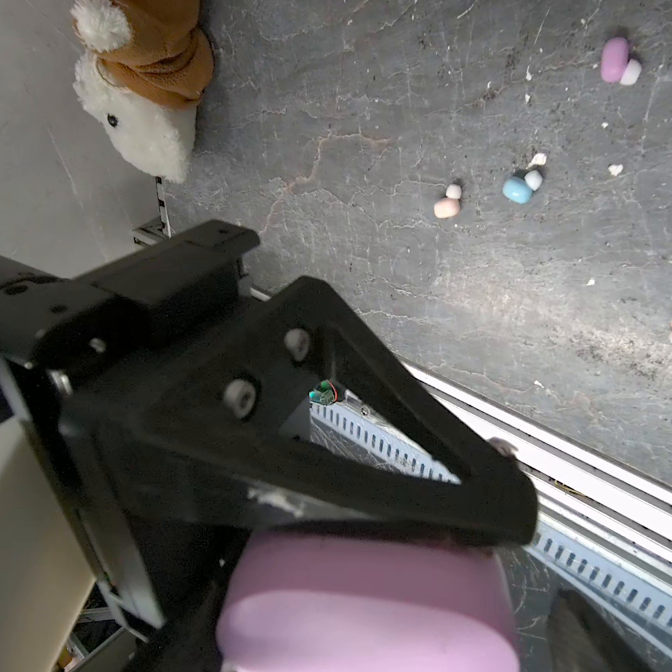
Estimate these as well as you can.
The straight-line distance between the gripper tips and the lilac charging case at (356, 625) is 0.7 in.
